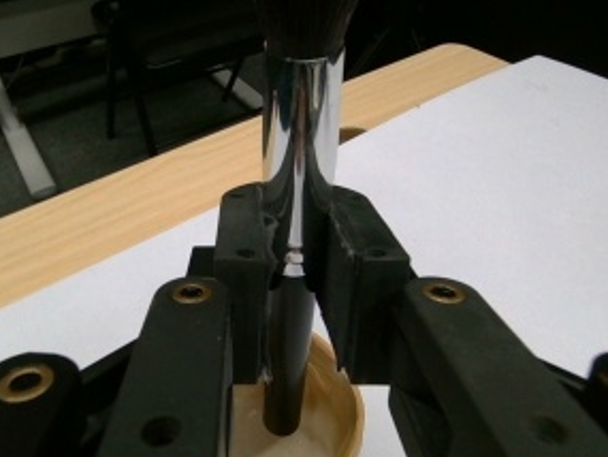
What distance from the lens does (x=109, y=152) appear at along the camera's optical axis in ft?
4.474

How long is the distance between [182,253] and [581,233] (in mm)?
259

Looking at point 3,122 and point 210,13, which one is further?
point 3,122

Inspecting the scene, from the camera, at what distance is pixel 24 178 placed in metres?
1.216

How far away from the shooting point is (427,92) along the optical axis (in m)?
0.476

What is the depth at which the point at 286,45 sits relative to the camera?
75 millimetres

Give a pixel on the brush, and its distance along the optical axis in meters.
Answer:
(301, 129), 0.084 meters

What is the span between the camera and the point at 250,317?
8.1 centimetres

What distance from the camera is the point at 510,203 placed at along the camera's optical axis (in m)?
0.334

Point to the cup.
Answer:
[310, 426]

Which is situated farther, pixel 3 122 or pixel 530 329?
pixel 3 122

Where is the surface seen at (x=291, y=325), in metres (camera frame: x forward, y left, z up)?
(0.106, 0.003, -0.022)

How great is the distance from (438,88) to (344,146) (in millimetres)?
172

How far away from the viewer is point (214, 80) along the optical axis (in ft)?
5.419

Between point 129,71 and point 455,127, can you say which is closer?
point 455,127

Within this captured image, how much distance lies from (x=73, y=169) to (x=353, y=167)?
118.7 cm

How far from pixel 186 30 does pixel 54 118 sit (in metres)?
0.746

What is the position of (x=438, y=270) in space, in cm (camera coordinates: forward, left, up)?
(28.7, -8.0, -2.5)

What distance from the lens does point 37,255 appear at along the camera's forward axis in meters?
0.294
